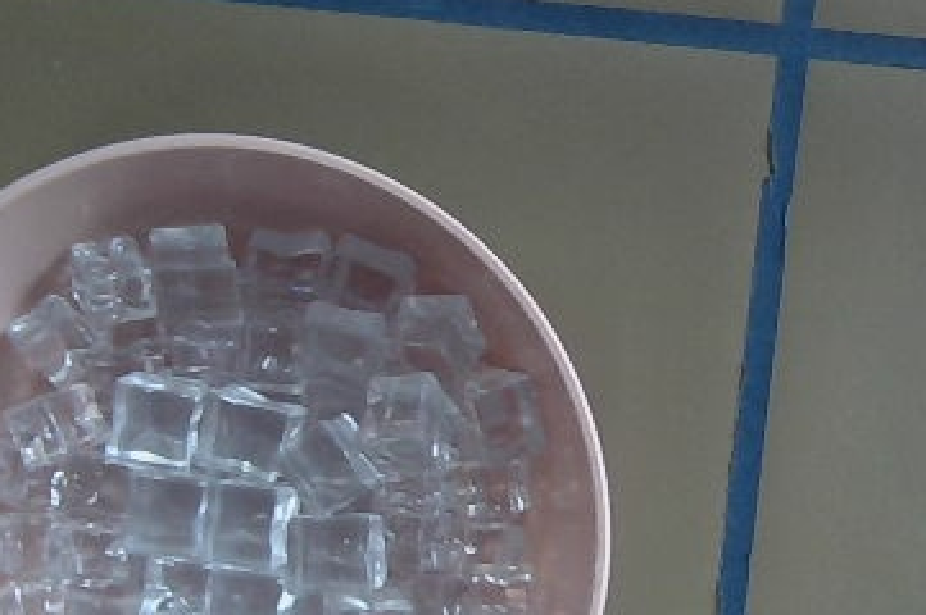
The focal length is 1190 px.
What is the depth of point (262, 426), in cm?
34.3
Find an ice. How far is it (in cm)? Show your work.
Pixel: (50, 339)
Edge pixels: (31, 311), (80, 376)
Apparent span = sqrt((80 - 31)^2 + (376 - 311)^2) = 81 px
Actual span: about 2.3 cm
Depth = focal length * actual span / apparent span = 1190 * 2.3 / 81 = 33.8 cm
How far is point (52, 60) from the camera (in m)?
0.39
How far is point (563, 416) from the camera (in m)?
0.32
